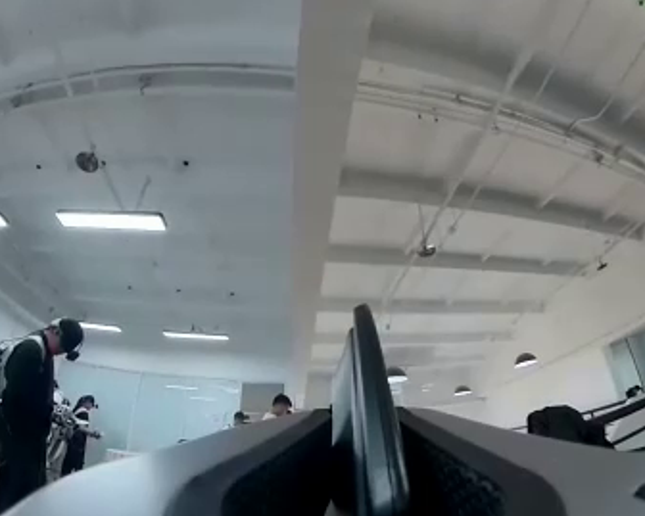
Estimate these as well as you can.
Report the depth value at the spot at (584, 114). (in m)

2.13

For this image, determine the depth of the spot at (160, 426). (in m)

5.23

dist the spot at (348, 93) to the spot at (160, 426), in m?

6.87

distance camera the spot at (348, 93)
(in m)

0.96

Distance of the spot at (584, 373) from camera < 8 meters?

Yes.

What's the camera depth reading for the spot at (365, 271), in m?

4.99

